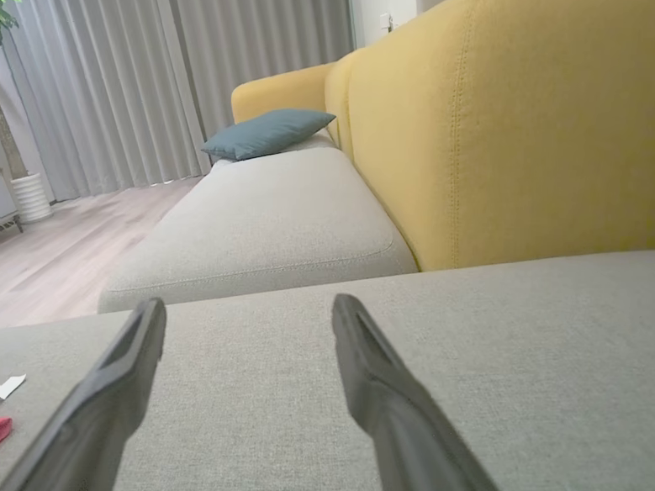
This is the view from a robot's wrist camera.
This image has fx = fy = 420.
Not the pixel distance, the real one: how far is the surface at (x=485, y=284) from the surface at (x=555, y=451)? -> 8.6in
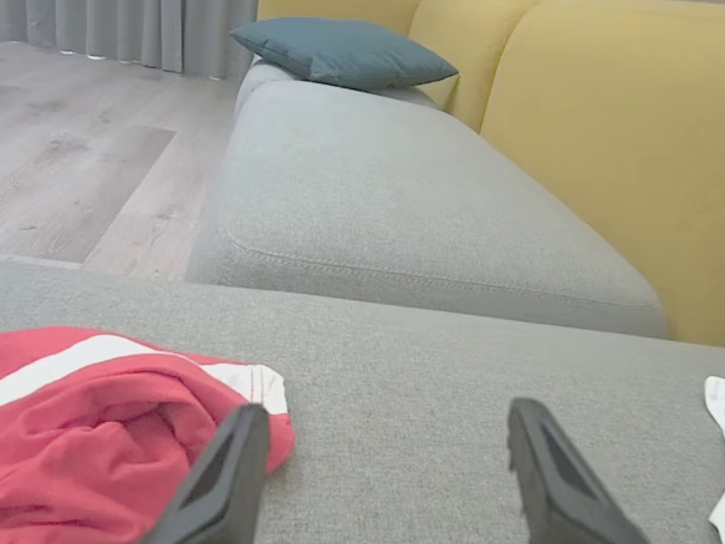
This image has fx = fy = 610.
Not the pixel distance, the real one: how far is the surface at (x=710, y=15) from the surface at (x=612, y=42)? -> 7.6in
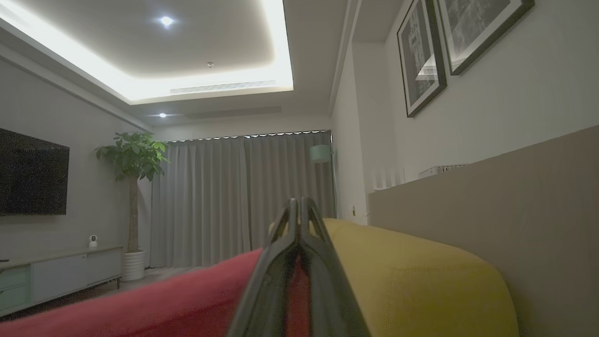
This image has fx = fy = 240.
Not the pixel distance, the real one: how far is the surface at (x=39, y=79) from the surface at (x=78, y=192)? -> 47.3in
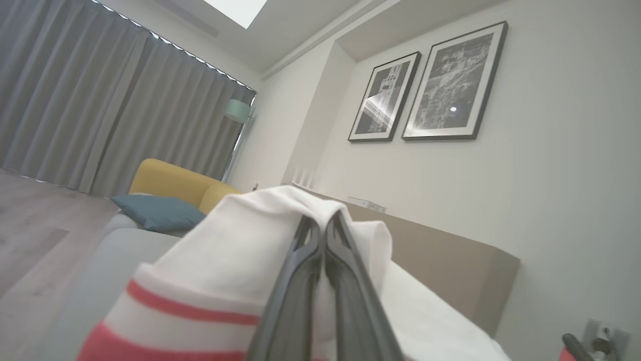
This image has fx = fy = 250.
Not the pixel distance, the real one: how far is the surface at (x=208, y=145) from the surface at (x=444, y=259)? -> 134.7in
